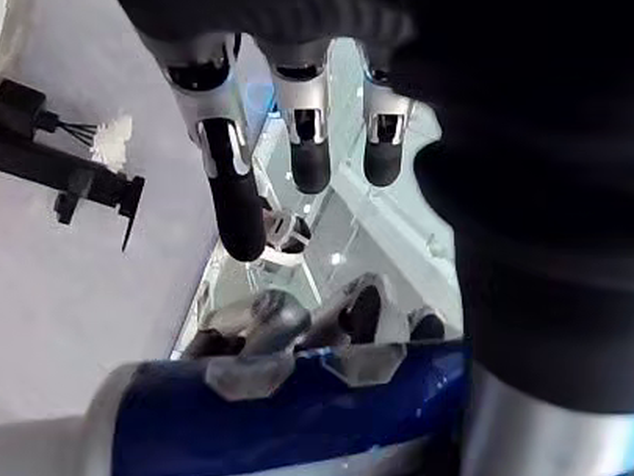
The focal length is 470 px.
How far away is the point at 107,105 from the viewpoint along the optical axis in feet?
2.092

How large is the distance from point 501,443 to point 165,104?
2.166 feet

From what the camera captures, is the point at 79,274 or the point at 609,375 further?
the point at 79,274

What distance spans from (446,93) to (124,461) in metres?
0.090

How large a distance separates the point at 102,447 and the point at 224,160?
0.090 m

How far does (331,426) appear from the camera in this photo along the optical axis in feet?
0.309

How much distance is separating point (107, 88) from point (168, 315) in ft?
1.144

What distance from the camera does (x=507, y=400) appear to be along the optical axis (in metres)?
0.070

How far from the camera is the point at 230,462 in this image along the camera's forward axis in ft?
0.303

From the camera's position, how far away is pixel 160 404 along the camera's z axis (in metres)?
0.101

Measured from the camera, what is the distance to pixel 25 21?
1.807 ft

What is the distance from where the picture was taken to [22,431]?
0.360ft

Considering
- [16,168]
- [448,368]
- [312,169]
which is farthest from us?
[16,168]

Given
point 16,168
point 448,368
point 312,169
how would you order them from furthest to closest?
1. point 16,168
2. point 312,169
3. point 448,368

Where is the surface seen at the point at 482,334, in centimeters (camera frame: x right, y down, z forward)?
(2.5, 1.5, 7.1)

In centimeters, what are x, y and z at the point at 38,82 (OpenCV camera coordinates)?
(-33.0, -18.5, 60.7)

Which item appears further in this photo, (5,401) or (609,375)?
(5,401)

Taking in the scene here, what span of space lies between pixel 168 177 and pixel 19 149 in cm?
17.6

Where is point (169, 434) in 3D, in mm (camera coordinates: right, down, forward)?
(-29, 39, 97)

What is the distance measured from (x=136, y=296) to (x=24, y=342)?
6.48 inches

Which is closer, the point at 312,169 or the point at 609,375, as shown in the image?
the point at 609,375

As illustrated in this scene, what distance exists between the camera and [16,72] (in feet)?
1.903

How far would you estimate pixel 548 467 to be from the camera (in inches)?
2.73
